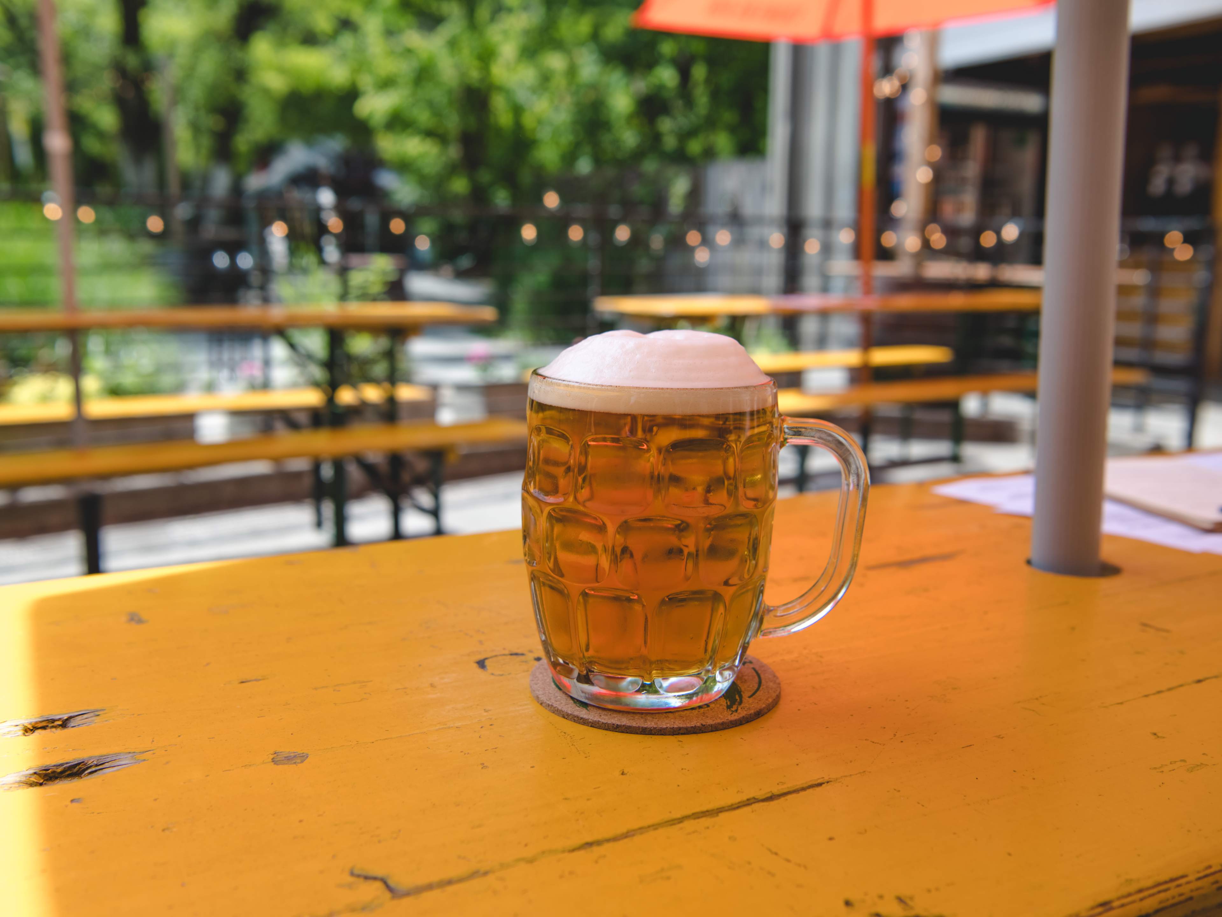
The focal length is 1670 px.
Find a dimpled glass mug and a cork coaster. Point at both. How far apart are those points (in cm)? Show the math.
Dimpled glass mug: at (665, 529), depth ≈ 65.8 cm
Cork coaster: at (670, 721), depth ≈ 66.4 cm
Offset across the image ≈ 7.7 cm
Depth offset = 66.4 - 65.8 = 0.6 cm
Distance = √(offset across the image² + depth offset²) = √(7.7² + 0.6²) = 7.7 cm
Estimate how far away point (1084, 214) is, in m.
0.854
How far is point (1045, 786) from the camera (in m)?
0.619
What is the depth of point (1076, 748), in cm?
65.0
